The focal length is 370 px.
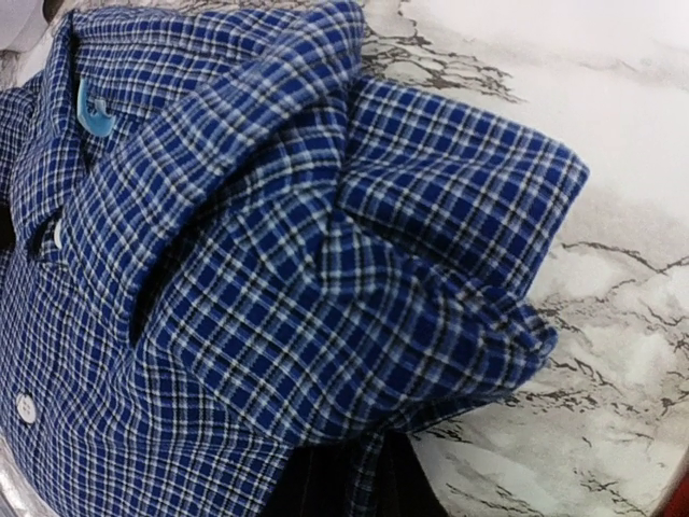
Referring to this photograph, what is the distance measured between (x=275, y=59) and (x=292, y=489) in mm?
93

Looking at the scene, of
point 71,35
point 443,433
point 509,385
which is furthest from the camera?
point 71,35

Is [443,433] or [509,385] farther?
[443,433]

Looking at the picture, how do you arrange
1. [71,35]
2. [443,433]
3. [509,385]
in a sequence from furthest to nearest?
[71,35], [443,433], [509,385]

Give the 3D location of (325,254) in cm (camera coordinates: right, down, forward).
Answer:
(-0.2, 0.0, 7.8)

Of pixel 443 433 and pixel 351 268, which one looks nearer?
pixel 351 268

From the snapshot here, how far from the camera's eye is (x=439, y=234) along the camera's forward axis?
80 mm

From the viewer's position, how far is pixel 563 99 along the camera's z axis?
9.4 centimetres

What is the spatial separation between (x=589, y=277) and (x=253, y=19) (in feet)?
0.403

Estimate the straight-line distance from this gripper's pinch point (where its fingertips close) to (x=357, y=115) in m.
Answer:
0.090

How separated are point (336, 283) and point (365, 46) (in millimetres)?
89

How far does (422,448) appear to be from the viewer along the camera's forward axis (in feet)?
0.322

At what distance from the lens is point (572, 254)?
9.0 cm

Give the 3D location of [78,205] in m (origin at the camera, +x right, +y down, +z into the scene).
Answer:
(-0.073, -0.014, 0.087)

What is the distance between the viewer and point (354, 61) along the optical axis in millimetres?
88

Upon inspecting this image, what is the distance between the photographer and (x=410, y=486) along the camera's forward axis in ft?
0.206

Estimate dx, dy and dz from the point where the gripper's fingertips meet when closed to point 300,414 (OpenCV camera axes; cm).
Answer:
(-0.8, -1.8, -1.9)

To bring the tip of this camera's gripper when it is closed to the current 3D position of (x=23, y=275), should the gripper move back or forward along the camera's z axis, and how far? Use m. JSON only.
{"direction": "forward", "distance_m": 0.020}

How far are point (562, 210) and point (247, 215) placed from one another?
73 millimetres

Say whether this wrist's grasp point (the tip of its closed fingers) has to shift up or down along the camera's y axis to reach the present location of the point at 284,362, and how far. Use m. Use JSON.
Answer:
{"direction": "up", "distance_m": 0.029}

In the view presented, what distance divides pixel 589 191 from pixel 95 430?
0.169 meters

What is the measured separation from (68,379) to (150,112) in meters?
0.093

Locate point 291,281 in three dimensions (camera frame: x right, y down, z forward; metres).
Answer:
(-0.009, 0.005, 0.077)

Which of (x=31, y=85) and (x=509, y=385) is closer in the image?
(x=509, y=385)

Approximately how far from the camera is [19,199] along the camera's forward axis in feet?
0.347

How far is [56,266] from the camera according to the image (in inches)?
4.16

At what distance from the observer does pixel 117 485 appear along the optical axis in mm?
89
